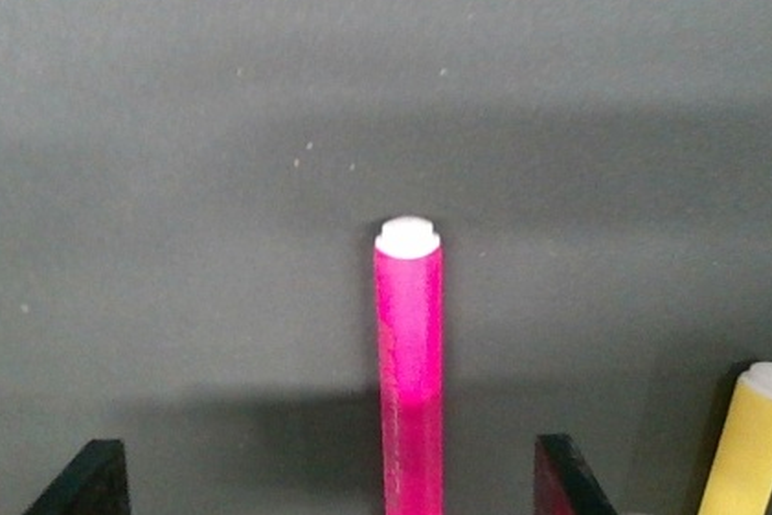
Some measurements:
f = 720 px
1. If I nudge the yellow marker at (767, 396) horizontally to increase its separation from the gripper, does it move left or right?
Right
2. Suppose the pink marker at (407, 252) is pushed on its left side, camera view. Does it slide toward the yellow marker at (767, 396)?
Yes
3. If objects in the photo were listed from top to bottom, which of the yellow marker at (767, 396) or the pink marker at (407, 252) would come earlier?
The pink marker
